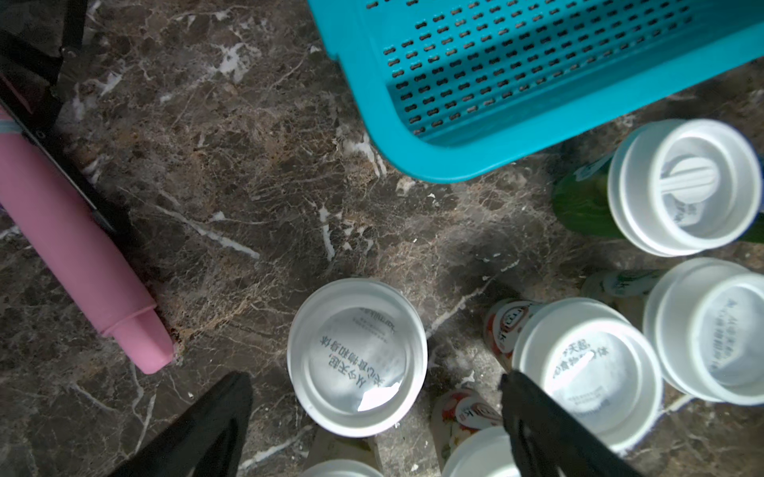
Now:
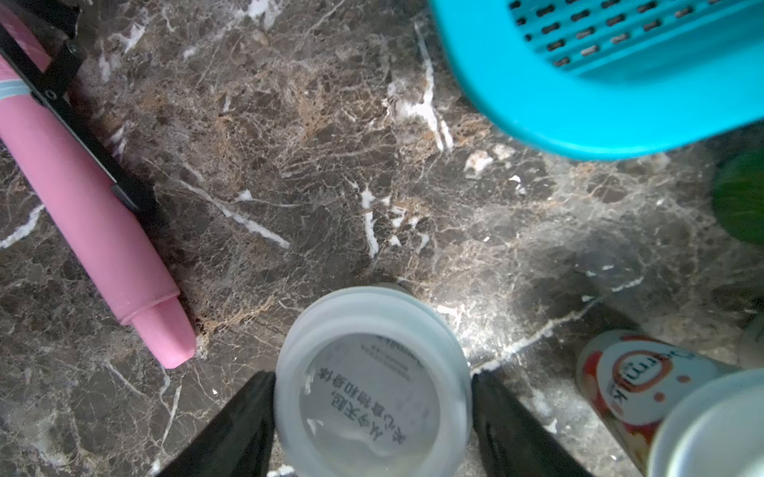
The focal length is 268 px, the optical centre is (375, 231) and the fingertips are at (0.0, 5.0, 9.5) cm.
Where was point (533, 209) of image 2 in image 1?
[445, 216]
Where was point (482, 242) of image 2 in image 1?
[412, 243]
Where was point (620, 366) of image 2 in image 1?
[503, 319]
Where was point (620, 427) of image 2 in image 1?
[504, 357]
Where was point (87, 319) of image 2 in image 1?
[51, 343]
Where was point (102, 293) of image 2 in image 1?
[80, 311]
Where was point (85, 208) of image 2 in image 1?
[66, 232]
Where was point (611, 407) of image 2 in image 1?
[499, 346]
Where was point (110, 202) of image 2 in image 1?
[89, 227]
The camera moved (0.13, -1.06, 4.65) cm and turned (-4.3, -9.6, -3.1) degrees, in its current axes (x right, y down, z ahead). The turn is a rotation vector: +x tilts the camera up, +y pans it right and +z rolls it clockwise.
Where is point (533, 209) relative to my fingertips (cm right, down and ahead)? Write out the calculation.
In image 1: (445, 216)
Lens distortion: small
Corrected for the turn = (445, 216) rotated by (4.3, 9.6, 3.1) degrees = (498, 199)
Parallax in x = 498 - 533 = -35 px
Pixels from centre = 498 - 375 = 123 px
Depth = (focal length * move right - pixels from centre * move ahead) / parallax = (268 * 0.13 - 123 * 4.65) / (-35) = (34.84 - 571.95) / (-35) = -537.11 / (-35) = 15.3 cm
Right of the camera = (x - centre x) * depth / focal length = (533 - 375) * 15.3 / 268 = 9.0 cm
Down from the camera = (y - centre y) * depth / focal length = (209 - 231) * 15.3 / 268 = -1.3 cm
From the fingertips = (right, down, depth) - fingertips = (9.0, -1.3, 15.3) - (0.0, 5.0, 9.5) = (9.0, -6.3, 5.8) cm
If I closed now, would that point be between the fingertips? no
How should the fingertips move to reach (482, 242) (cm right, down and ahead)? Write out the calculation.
In image 1: (412, 243)
Lens distortion: small
Corrected for the turn = (412, 243) rotated by (4.3, 9.6, 3.1) degrees = (459, 226)
Parallax in x = 459 - 482 = -23 px
Pixels from centre = 459 - 375 = 84 px
Depth = (focal length * move right - pixels from centre * move ahead) / parallax = (268 * 0.13 - 84 * 4.65) / (-23) = (34.84 - 390.6) / (-23) = -355.76 / (-23) = 15.5 cm
Right of the camera = (x - centre x) * depth / focal length = (482 - 375) * 15.5 / 268 = 6.2 cm
Down from the camera = (y - centre y) * depth / focal length = (242 - 231) * 15.5 / 268 = 0.6 cm
From the fingertips = (right, down, depth) - fingertips = (6.2, 0.6, 15.5) - (0.0, 5.0, 9.5) = (6.2, -4.4, 6.0) cm
If I closed now, would that point be between the fingertips? no
